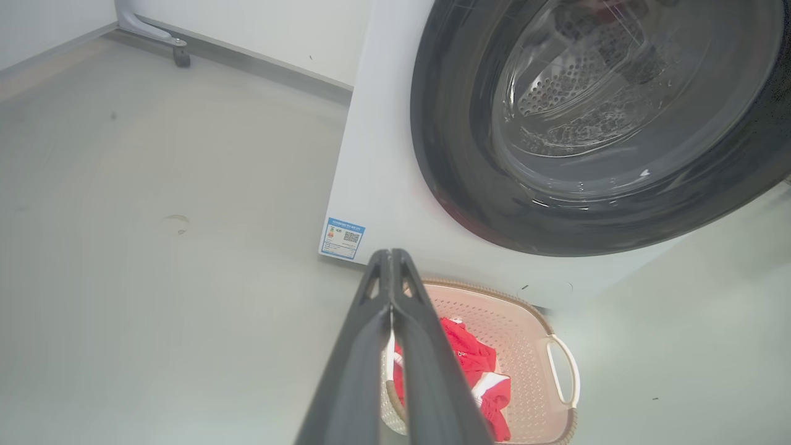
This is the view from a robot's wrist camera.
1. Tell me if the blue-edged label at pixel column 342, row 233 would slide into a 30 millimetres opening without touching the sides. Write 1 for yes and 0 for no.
0
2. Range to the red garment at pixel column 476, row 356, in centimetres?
54.2
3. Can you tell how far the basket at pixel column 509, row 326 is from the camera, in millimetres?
587
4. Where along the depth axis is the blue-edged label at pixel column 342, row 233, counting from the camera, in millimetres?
577
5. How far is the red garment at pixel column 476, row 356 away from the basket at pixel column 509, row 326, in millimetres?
96
